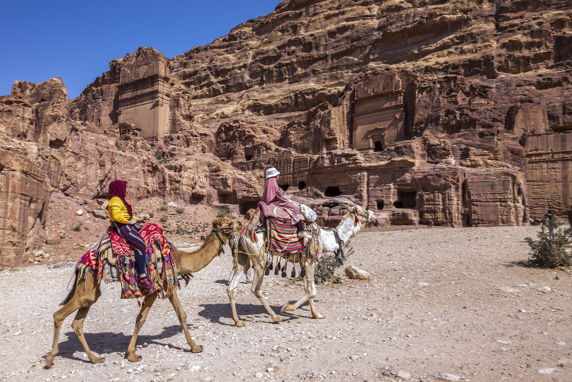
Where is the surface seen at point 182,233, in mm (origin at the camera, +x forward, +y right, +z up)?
(19219, -6169, -2549)

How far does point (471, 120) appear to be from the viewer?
23.9 meters

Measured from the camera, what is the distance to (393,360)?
12.6 feet

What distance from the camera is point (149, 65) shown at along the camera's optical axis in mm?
35906

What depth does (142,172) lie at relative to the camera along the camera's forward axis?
2394cm

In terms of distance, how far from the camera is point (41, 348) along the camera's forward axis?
176 inches

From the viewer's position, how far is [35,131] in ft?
66.1

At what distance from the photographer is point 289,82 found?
2240 inches

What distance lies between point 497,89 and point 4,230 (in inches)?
1499

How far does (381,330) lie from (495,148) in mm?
21129

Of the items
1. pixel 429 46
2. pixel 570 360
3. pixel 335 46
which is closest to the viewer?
pixel 570 360

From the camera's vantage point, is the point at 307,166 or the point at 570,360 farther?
the point at 307,166

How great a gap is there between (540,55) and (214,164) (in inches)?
1400

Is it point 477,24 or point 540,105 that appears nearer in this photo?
point 540,105

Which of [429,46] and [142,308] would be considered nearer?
[142,308]

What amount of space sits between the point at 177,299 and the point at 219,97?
63.0m

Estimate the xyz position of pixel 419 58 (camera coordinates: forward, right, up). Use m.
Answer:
(44.50, 18.36, 18.15)

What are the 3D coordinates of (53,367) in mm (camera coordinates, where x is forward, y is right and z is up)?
(3936, -2827, -2142)

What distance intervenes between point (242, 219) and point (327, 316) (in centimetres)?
1649

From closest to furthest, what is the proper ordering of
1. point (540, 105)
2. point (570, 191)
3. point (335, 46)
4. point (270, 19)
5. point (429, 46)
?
point (570, 191)
point (540, 105)
point (429, 46)
point (335, 46)
point (270, 19)

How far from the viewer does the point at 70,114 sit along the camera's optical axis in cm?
5025

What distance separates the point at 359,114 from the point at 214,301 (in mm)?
28745

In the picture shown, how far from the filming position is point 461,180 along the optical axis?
19234 millimetres
